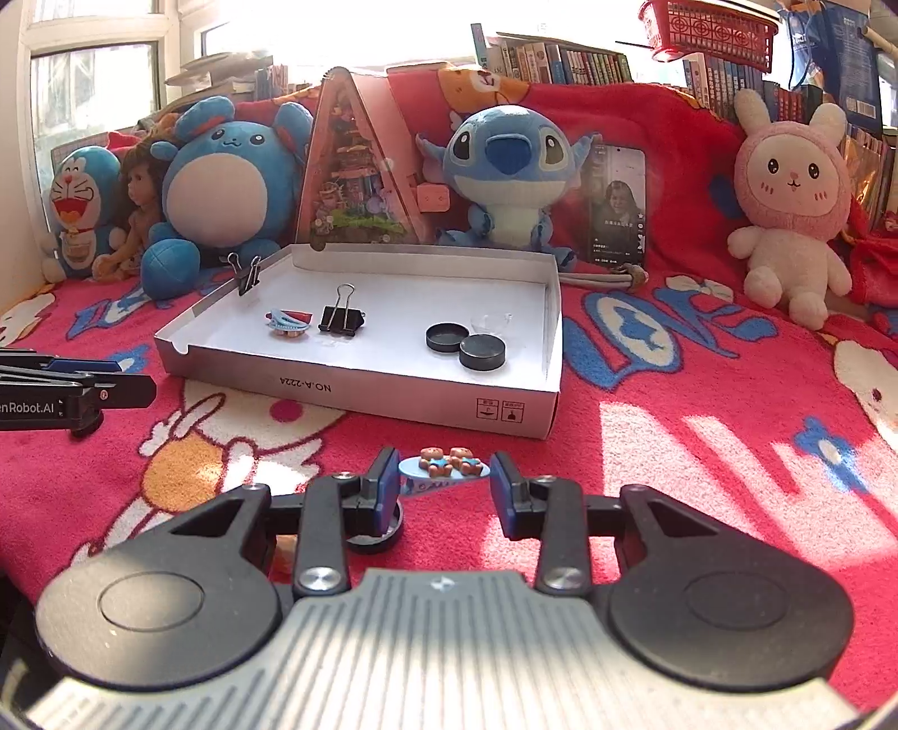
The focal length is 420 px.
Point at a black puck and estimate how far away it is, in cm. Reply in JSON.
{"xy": [478, 351], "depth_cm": 29.4}
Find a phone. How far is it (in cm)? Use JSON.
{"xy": [615, 170], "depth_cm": 45.8}
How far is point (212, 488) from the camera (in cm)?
19.9
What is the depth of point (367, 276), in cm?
43.6
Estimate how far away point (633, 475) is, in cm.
20.6
